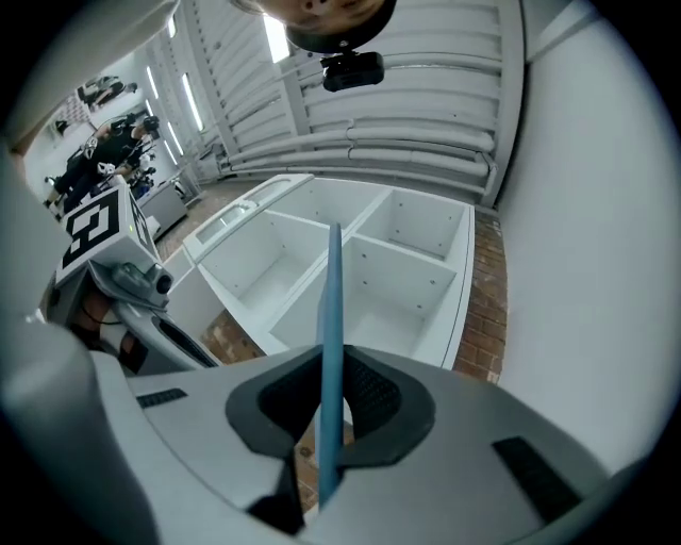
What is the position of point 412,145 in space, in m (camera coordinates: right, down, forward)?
(0.532, -0.884, 0.934)

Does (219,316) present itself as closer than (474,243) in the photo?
No

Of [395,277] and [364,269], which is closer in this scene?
[395,277]

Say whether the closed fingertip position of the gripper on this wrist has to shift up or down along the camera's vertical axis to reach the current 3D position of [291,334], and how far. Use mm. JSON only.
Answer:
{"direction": "down", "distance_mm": 93}

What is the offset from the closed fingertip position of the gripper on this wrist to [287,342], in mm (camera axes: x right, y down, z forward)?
(-105, 111, 223)

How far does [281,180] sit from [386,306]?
819mm

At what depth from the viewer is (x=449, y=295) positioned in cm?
29.4

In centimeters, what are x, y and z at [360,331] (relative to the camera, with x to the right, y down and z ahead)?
(6.9, 20.0, 48.4)

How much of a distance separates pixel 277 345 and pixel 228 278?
0.468 metres

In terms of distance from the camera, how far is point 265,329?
0.898 feet

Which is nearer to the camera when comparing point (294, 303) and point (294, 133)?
point (294, 303)

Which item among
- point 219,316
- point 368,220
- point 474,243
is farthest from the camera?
point 219,316

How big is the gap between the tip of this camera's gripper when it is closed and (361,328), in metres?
0.416

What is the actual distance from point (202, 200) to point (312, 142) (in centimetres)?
242.9

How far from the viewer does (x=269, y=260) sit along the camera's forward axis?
2.344 feet

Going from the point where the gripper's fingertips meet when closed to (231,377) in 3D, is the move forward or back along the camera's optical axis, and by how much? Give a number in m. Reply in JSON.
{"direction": "back", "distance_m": 0.053}

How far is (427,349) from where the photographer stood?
0.282 meters

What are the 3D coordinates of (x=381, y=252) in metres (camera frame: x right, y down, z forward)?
(0.105, -0.037, 0.382)

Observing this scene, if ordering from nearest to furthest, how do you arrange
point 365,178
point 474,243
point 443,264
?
point 443,264 < point 474,243 < point 365,178

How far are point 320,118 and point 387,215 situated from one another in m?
1.645

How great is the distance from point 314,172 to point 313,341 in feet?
5.464

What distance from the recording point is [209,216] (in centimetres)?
160.8

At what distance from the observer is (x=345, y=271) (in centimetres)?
45.4

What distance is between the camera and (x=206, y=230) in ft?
1.942

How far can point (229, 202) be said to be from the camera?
1.750 metres

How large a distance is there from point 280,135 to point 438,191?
212.4 centimetres

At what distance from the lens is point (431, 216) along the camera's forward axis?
0.530 meters
